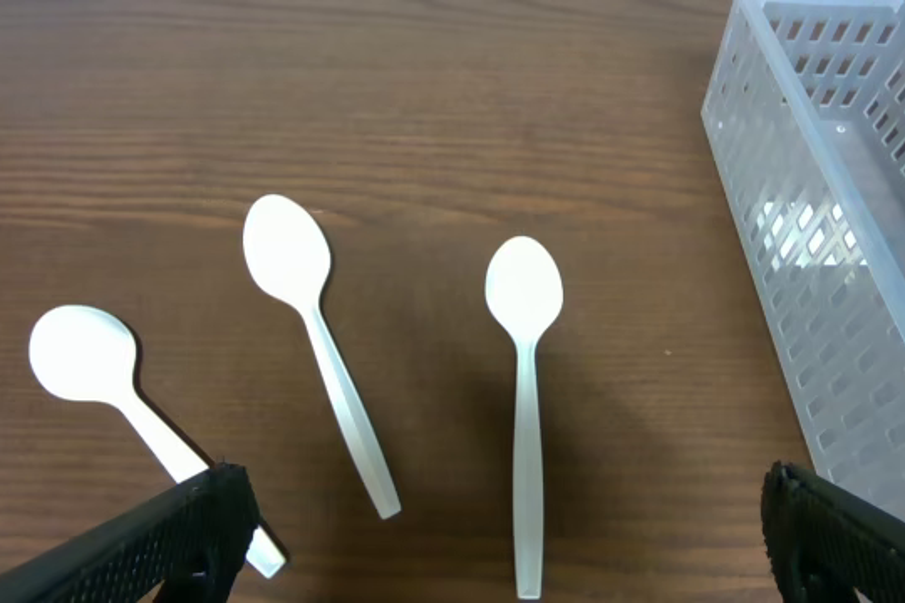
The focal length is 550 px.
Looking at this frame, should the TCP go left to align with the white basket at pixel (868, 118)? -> nope
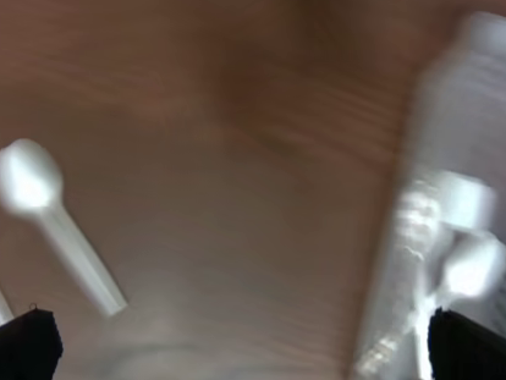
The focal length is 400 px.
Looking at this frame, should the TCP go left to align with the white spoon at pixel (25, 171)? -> yep
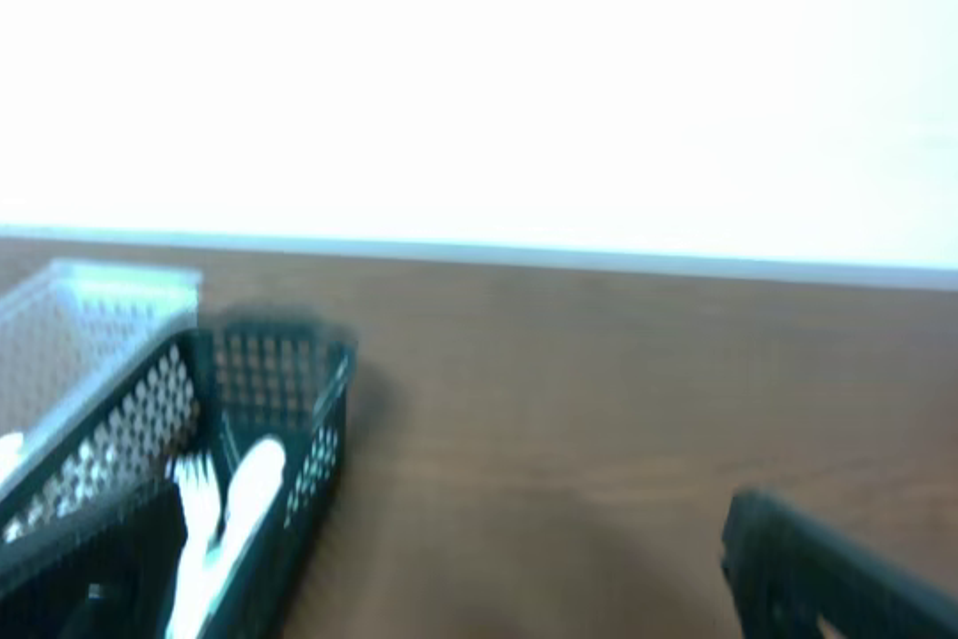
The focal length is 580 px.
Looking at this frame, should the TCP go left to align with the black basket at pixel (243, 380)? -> yep
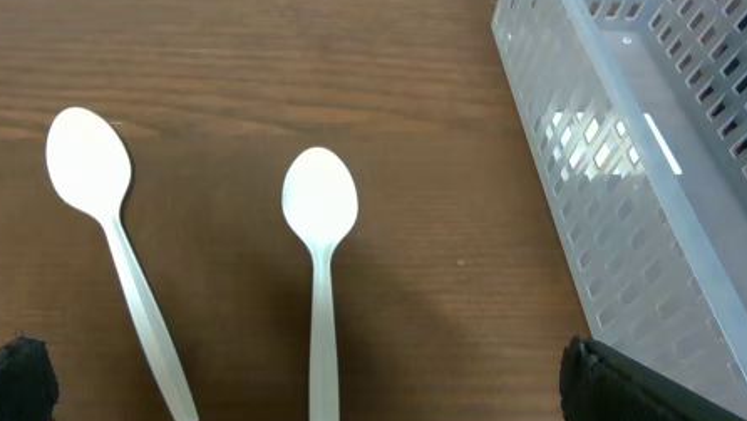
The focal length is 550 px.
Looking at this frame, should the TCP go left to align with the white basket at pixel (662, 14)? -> nope
